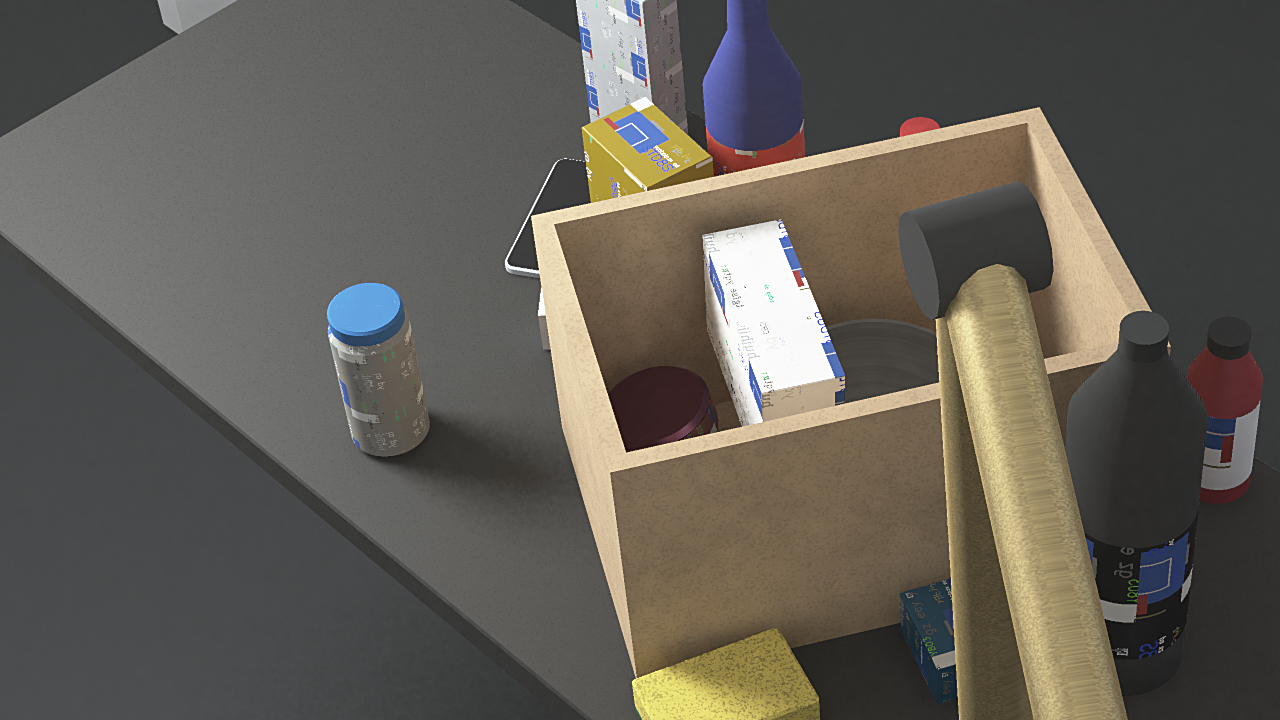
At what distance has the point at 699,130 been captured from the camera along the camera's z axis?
88.68 inches

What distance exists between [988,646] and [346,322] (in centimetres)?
60.2

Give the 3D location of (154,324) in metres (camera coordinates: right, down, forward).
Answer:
(-0.398, -0.029, 2.133)

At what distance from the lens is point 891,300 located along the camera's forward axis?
1979 mm

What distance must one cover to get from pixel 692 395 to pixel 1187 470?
1.347 feet

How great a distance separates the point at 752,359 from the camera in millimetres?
1778

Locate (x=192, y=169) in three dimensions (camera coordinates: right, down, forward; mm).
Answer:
(-390, -166, 2270)

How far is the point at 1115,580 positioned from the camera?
5.594 feet

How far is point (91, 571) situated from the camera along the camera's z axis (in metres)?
3.11

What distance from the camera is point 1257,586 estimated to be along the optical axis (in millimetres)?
1847

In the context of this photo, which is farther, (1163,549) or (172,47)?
(172,47)

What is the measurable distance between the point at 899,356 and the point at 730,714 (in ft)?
1.10

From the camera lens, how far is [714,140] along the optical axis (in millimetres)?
2010

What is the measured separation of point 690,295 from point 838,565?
25.4cm

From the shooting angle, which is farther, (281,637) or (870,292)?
(281,637)

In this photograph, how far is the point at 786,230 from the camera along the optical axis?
75.00 inches

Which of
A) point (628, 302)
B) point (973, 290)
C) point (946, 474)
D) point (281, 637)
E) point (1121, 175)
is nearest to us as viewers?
point (973, 290)

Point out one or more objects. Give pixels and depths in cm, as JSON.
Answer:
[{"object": "box", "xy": [767, 326], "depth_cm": 180.0}, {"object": "bottle", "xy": [1139, 496], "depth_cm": 164.4}]
